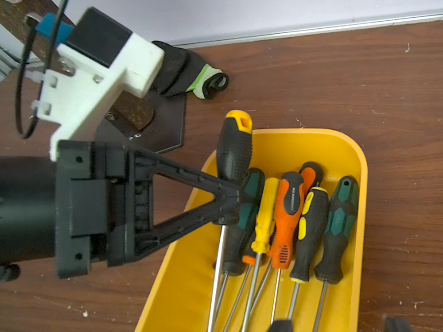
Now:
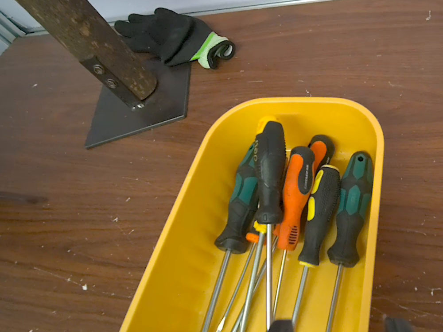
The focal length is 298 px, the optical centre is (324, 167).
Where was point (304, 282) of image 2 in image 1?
[296, 298]
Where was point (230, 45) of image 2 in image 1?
[223, 76]
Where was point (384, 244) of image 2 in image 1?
[371, 262]
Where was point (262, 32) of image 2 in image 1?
[254, 64]
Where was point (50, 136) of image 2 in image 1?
hidden
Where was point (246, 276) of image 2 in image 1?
[242, 296]
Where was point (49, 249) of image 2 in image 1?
[49, 277]
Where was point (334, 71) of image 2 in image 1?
[322, 100]
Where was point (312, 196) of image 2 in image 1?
[303, 217]
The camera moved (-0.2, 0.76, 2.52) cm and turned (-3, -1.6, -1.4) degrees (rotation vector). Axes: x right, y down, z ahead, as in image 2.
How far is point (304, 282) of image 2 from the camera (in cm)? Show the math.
Match in image 1: (296, 298)
Lens distortion: small, but non-square pixels can throw off triangulation
Depth by eye ≈ 25.6 cm
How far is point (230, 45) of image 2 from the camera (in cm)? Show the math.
Match in image 1: (223, 76)
Lens distortion: small, but non-square pixels can throw off triangulation
Depth by eye ≈ 44.3 cm
